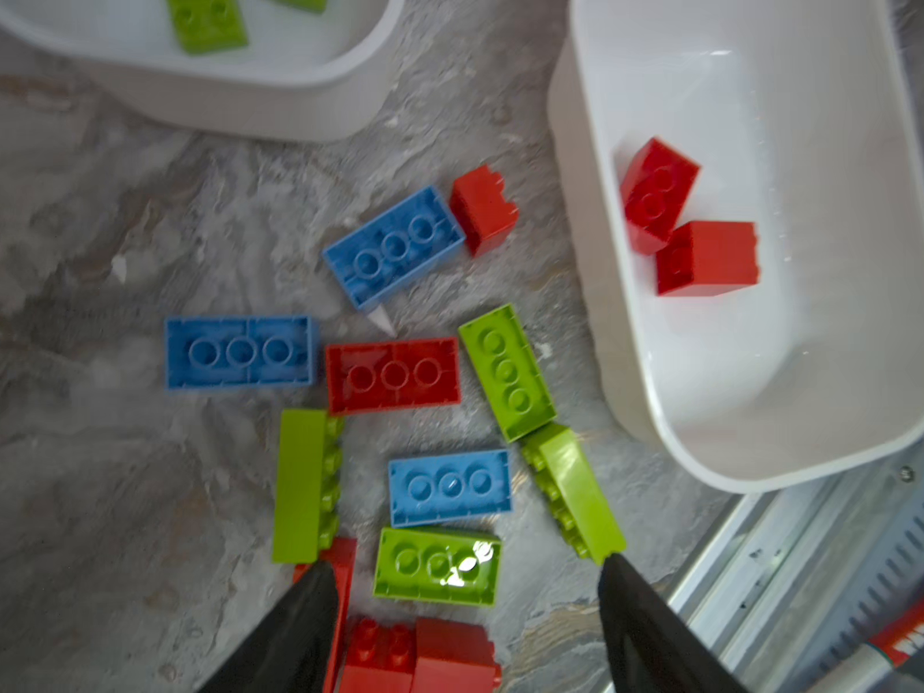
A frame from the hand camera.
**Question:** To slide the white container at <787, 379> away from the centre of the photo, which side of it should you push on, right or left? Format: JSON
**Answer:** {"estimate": "left"}

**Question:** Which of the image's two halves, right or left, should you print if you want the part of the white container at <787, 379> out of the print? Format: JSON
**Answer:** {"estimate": "left"}

